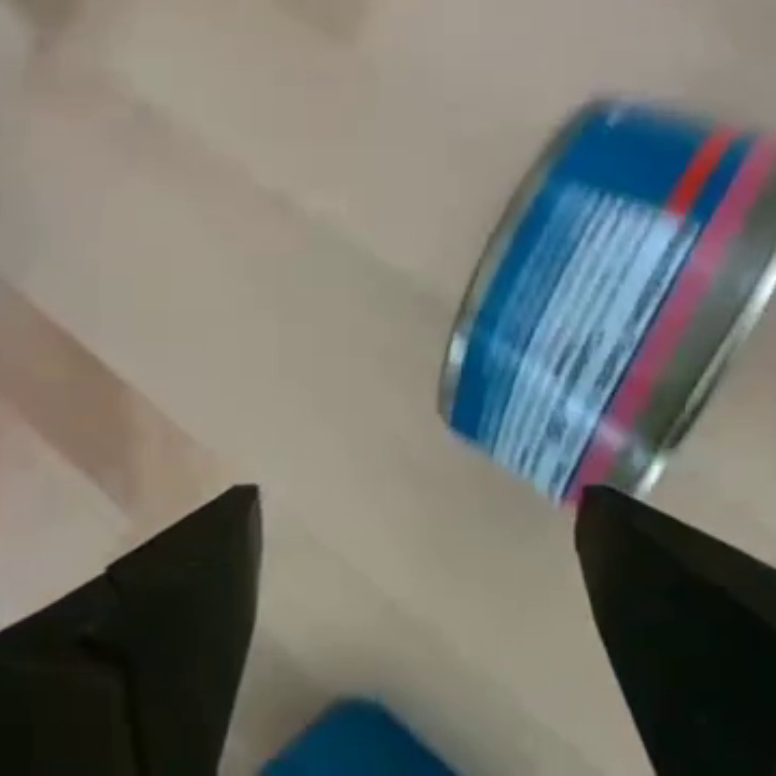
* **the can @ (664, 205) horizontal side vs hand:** Right.
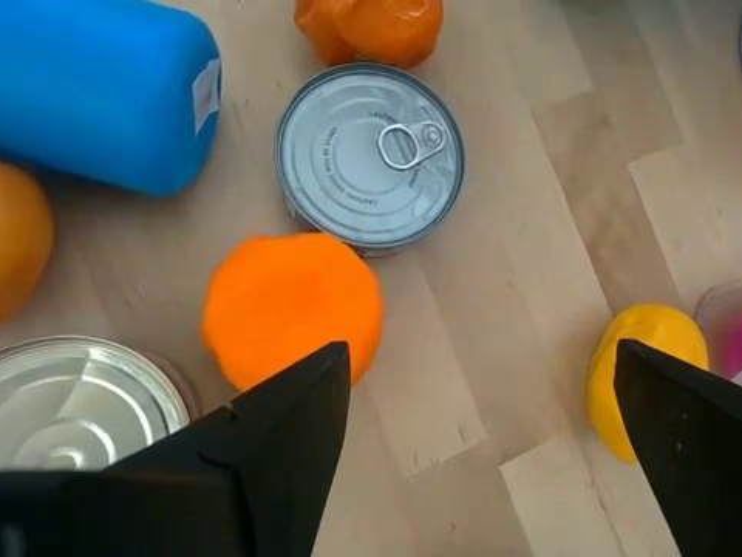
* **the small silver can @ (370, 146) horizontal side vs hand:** Left.
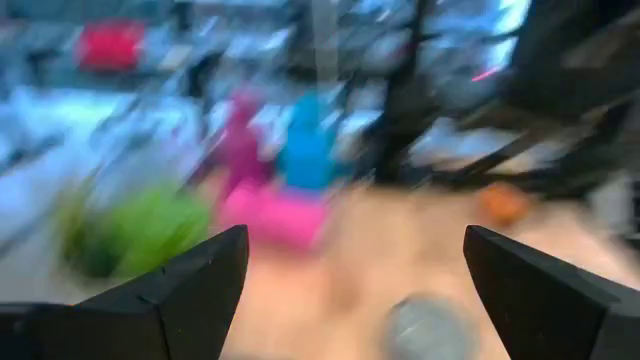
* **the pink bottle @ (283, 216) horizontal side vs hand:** Left.
